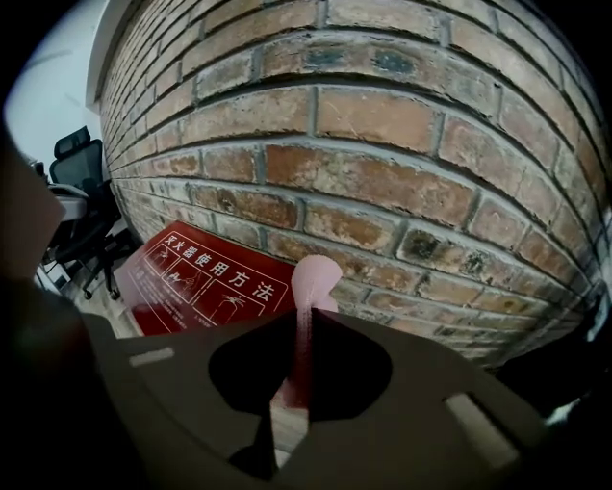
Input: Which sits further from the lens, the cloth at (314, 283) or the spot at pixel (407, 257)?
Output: The spot at pixel (407, 257)
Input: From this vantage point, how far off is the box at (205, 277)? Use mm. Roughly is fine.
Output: Roughly 178 mm
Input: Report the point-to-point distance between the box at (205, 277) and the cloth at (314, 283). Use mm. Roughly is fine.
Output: Roughly 163 mm
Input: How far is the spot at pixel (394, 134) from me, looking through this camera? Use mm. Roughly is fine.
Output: Roughly 98 mm
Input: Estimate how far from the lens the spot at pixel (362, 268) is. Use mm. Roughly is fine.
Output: Roughly 193 mm
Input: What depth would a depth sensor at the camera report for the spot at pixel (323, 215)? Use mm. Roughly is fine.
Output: Roughly 169 mm
